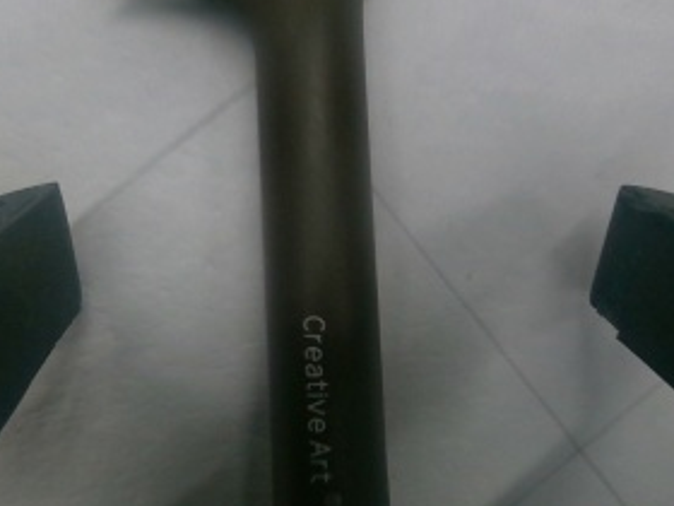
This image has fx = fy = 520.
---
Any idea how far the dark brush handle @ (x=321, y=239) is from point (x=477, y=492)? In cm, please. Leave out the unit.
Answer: 6.1
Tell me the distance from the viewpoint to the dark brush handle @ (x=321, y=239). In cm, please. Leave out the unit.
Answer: 7.4
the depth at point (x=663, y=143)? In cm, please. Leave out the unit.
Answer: 10.3
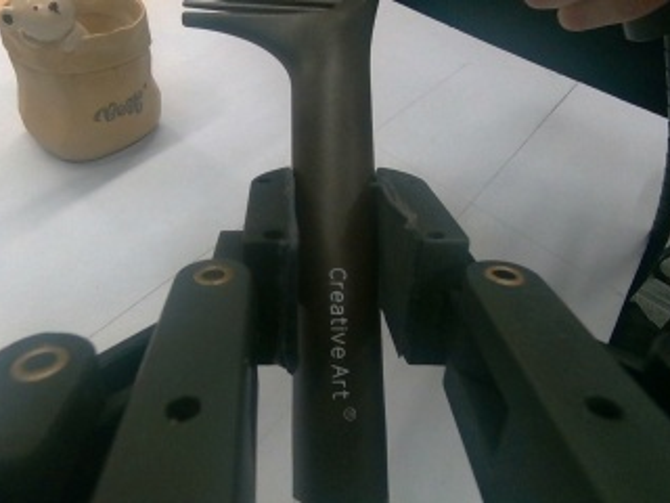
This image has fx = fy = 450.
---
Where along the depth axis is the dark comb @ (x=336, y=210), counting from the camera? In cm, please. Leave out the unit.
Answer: 10.2
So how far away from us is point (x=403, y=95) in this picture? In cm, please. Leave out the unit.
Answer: 39.6
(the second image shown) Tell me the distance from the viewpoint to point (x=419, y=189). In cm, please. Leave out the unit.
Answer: 10.5
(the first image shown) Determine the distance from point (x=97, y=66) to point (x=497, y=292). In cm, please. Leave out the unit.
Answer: 8.6
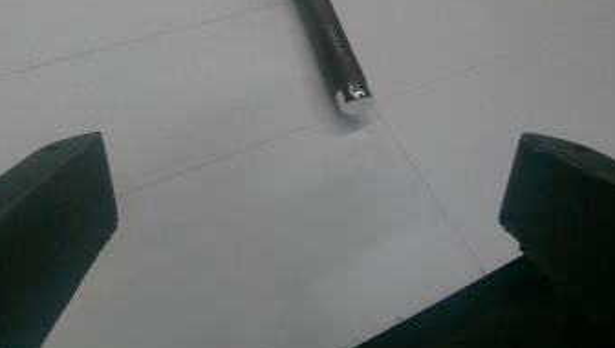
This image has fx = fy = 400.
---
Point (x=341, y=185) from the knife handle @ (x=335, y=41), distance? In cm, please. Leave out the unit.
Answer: 8.4
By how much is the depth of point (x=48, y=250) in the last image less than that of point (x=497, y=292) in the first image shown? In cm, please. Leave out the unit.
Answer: 3.5
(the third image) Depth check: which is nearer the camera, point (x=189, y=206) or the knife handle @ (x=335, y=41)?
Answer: point (x=189, y=206)
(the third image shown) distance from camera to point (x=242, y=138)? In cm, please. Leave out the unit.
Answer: 20.8
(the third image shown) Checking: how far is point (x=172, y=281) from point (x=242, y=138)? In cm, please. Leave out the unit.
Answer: 8.0
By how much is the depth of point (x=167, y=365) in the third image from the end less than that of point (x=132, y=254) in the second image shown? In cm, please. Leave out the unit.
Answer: 14.5
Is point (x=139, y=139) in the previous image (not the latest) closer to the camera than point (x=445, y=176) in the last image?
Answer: No
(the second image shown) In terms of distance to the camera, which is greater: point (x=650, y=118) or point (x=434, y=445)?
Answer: point (x=650, y=118)
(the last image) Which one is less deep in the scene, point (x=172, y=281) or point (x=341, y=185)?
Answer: point (x=172, y=281)
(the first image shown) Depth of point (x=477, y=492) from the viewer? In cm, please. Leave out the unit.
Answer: 10.0
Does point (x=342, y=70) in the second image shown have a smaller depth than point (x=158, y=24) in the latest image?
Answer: Yes
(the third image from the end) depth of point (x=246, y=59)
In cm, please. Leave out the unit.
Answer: 9.6
